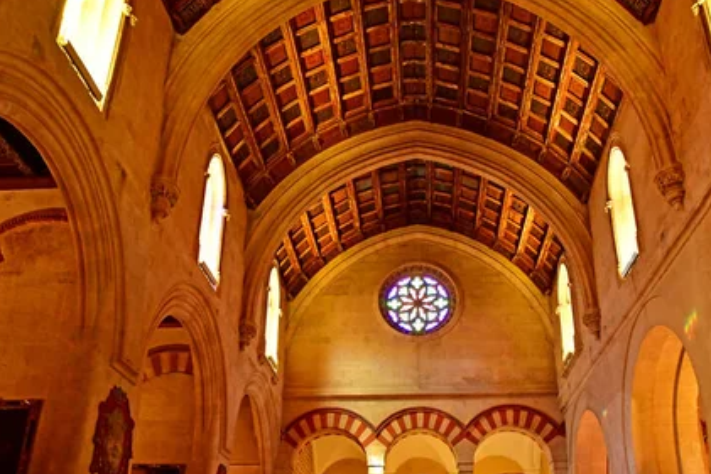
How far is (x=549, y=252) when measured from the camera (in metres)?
14.8

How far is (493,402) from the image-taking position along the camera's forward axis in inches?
587

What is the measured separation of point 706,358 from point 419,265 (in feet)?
31.0

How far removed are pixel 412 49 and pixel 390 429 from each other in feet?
24.5

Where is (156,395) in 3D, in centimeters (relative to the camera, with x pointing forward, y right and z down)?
(1083, -287, 230)

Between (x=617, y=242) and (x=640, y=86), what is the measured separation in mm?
2710

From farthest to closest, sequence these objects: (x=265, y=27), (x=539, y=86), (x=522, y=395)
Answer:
(x=522, y=395) → (x=539, y=86) → (x=265, y=27)

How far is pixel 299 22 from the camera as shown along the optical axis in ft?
35.1

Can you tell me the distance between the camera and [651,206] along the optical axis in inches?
355

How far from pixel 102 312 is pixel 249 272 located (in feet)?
16.9

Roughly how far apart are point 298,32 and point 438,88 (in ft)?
9.90

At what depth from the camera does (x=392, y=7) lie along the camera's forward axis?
36.0 feet

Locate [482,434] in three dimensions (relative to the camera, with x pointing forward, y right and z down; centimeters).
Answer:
(1462, 256, 400)

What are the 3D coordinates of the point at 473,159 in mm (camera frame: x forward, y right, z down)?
(13193, 2139, -1402)

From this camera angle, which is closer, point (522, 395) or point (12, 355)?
point (12, 355)

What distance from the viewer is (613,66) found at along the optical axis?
901 centimetres

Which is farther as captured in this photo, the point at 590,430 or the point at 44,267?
the point at 590,430

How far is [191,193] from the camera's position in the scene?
9.83 metres

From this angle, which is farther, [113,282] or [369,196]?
[369,196]

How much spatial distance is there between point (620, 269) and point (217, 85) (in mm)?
6153

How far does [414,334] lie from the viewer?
51.3ft

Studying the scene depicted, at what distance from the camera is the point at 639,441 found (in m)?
9.48

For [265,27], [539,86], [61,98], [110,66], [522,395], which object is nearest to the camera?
[61,98]
